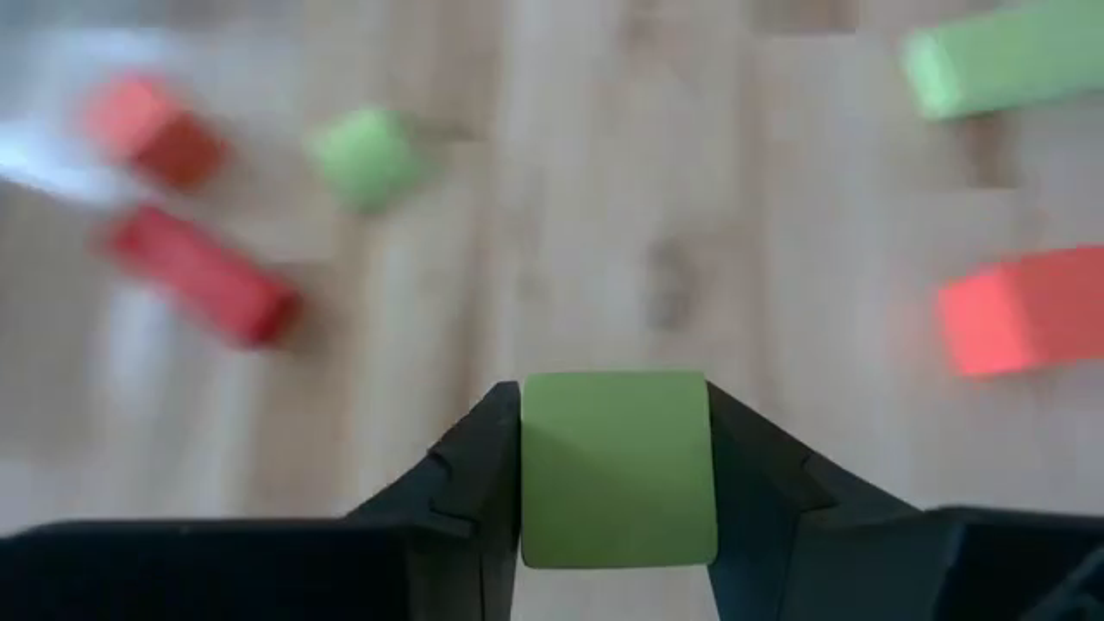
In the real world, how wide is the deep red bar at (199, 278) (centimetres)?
2.7cm
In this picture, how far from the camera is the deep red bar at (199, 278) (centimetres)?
20.2cm
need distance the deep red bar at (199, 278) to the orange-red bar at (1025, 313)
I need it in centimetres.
26.1cm
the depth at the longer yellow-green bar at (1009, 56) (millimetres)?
181mm
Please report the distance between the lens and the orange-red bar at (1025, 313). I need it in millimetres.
147mm
